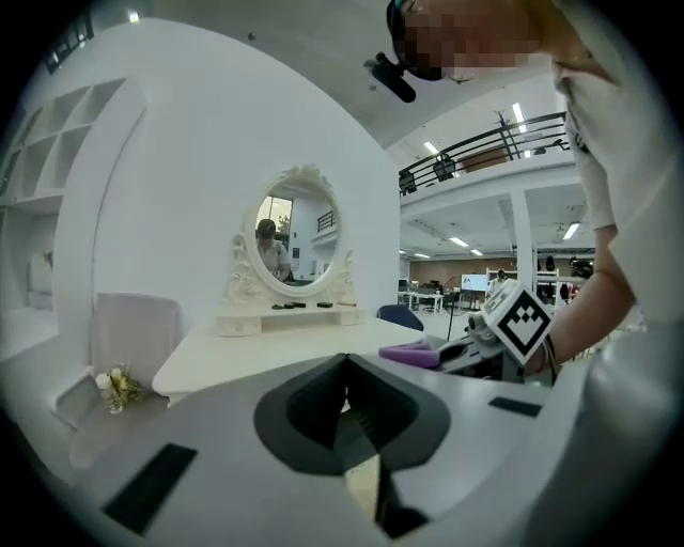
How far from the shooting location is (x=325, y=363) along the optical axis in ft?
0.32

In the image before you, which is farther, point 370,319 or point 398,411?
point 370,319

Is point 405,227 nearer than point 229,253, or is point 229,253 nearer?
point 229,253

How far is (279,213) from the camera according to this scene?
0.76 meters

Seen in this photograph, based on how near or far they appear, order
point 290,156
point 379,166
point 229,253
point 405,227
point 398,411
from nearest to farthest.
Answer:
point 398,411 < point 229,253 < point 290,156 < point 379,166 < point 405,227

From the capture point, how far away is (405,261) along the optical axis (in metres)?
5.87

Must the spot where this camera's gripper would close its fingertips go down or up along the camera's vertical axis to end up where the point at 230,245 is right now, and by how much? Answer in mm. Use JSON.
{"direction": "up", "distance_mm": 181}

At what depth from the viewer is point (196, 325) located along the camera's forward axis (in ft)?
1.78

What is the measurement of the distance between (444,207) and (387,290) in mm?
2468

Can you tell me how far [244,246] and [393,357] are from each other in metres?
0.71

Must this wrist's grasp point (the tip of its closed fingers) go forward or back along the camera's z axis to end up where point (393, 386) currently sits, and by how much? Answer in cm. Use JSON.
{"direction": "back", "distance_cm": 4.3}

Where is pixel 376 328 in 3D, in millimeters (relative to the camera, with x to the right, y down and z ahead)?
(187, 275, 776)

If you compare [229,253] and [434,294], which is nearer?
[229,253]

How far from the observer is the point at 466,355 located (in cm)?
17.8

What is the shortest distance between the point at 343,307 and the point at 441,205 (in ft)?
9.31

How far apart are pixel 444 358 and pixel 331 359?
8.40 inches

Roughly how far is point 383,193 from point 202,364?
1.36m

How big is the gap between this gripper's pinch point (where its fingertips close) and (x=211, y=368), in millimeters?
454

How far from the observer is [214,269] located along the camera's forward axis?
59.1 cm

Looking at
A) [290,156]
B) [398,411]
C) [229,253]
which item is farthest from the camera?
[290,156]

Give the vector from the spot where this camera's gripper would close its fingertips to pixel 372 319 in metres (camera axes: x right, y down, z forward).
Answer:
(0.188, 0.221, 0.817)

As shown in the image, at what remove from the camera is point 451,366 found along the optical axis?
175 millimetres

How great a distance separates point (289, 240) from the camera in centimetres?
78.9

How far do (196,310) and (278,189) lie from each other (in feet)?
2.24

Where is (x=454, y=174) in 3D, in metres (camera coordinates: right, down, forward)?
(2.255, -1.951, 2.464)

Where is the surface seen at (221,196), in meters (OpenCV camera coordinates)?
(-0.529, -0.352, 0.589)

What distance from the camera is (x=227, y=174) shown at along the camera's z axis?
23.22 inches
